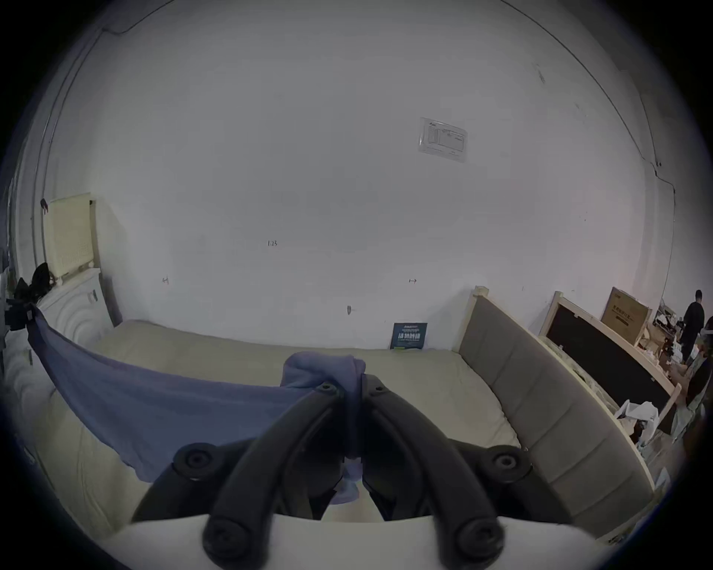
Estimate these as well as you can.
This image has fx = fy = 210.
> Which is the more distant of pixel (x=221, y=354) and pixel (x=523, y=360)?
pixel (x=221, y=354)
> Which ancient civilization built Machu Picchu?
The Inca
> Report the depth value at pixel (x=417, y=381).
around 776 millimeters
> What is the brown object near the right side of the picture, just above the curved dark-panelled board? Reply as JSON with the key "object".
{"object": "cardboard box"}
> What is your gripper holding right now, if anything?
It is holding a piece of blue-grey cloth.
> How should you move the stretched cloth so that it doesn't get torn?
Slowly, without pulling hard
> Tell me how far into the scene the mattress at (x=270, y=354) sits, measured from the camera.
around 856 millimeters
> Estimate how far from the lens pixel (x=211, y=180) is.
around 675 millimeters
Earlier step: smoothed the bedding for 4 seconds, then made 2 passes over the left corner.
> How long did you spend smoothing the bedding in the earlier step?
4 seconds
